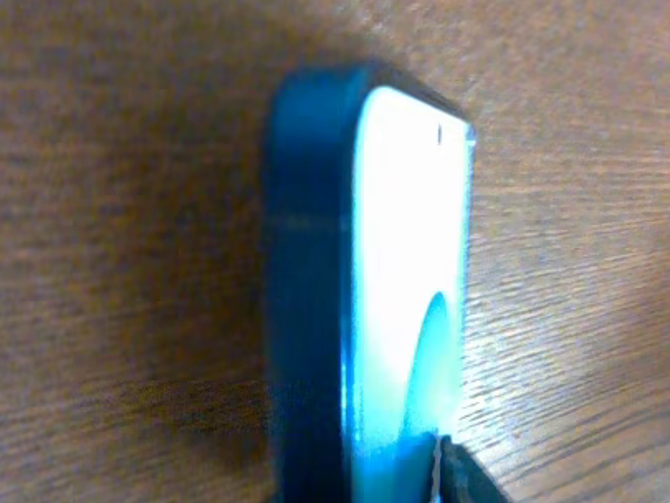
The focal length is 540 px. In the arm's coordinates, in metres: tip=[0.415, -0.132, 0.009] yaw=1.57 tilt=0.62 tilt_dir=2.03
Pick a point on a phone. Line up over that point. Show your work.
Phone: pixel (330, 344)
Where the gripper would land: (330, 424)
Offset right in the image ≈ -0.022 m
Offset up in the image ≈ 0.034 m
Image right, in the arm's axes = (cos(yaw), sin(yaw)) = (cos(1.57), sin(1.57)) = (0.001, 1.000)
Image up, in the arm's axes = (-sin(yaw), cos(yaw)) = (-1.000, 0.001)
Move = offset right × image right + offset up × image up = -0.022 × (0.001, 1.000) + 0.034 × (-1.000, 0.001) = (-0.034, -0.022) m
Target = tip + move = (0.415, -0.132) + (-0.034, -0.022) = (0.381, -0.154) m
Distance to move = √((-0.034)² + (-0.022)²) = 0.040 m
Already lined up (within 0.02 m)? 0.040 ≥ 0.02, so no
